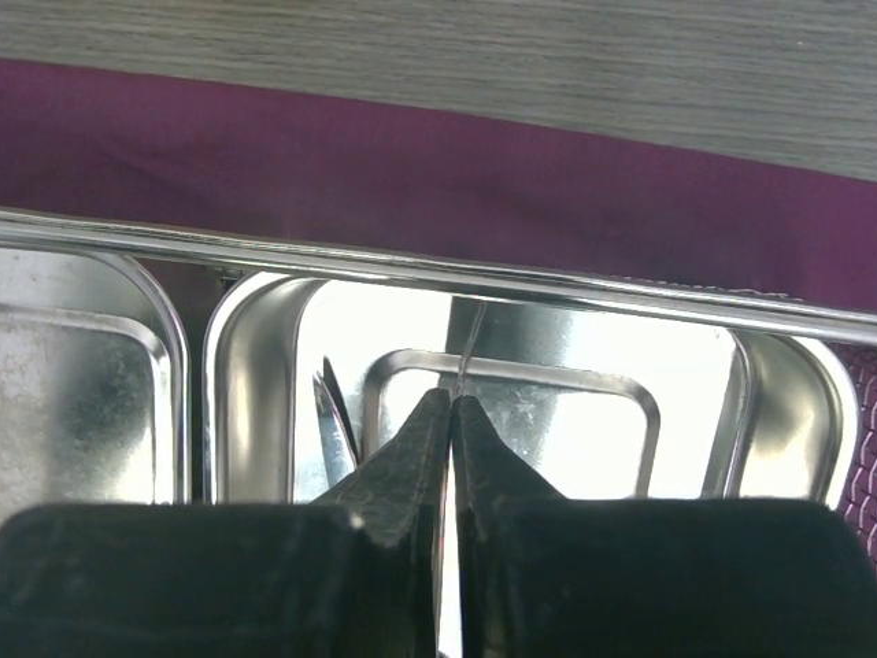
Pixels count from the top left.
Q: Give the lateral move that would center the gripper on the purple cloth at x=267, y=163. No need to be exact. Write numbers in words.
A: Six centimetres left
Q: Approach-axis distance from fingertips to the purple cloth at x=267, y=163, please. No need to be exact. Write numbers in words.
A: Eight centimetres
